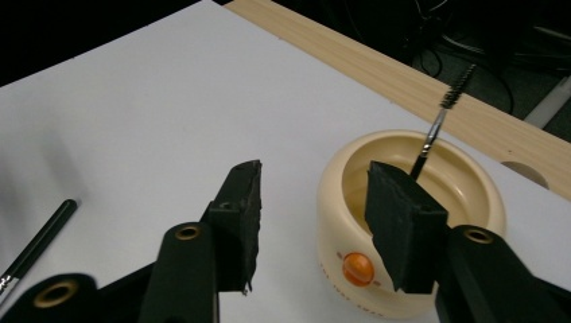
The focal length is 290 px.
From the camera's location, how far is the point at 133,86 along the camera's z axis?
1.308 ft

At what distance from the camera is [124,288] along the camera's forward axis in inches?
2.47

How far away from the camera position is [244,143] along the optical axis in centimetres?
32.0

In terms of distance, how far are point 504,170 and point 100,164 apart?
41.3cm

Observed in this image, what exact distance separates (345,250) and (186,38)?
43.3cm

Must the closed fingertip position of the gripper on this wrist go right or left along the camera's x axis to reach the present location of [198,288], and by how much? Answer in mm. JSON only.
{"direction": "left", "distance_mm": 24}

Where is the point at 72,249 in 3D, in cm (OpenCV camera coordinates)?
(-19.3, 8.0, 26.3)

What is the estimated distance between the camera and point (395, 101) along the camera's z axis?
371 mm

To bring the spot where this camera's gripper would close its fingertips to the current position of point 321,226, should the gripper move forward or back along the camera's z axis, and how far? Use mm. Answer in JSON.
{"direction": "forward", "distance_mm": 62}

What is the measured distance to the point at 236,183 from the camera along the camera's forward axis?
0.09m

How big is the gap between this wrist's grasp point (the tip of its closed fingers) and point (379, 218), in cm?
3.2

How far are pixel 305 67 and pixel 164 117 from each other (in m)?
0.19

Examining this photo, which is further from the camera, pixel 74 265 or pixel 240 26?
pixel 240 26

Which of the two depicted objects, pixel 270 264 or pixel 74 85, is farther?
pixel 74 85

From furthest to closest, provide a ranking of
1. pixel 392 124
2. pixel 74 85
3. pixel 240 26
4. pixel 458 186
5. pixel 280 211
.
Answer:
pixel 240 26, pixel 74 85, pixel 392 124, pixel 280 211, pixel 458 186

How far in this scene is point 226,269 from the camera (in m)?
0.07

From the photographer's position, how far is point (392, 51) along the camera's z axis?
1.39m

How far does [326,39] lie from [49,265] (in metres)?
0.45

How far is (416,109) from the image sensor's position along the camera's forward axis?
36.0 cm

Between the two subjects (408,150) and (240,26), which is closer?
(408,150)

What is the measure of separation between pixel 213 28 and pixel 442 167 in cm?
41.5

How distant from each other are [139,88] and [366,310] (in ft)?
1.24

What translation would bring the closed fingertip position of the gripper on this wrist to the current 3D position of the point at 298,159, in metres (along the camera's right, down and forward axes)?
(0.005, -0.009, 0.187)

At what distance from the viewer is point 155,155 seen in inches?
12.65

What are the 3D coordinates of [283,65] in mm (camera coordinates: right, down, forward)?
(-2, -131, 397)

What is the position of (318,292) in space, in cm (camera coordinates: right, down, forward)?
(2.5, 10.0, 22.2)

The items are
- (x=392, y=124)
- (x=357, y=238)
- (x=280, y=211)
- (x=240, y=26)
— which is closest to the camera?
(x=357, y=238)
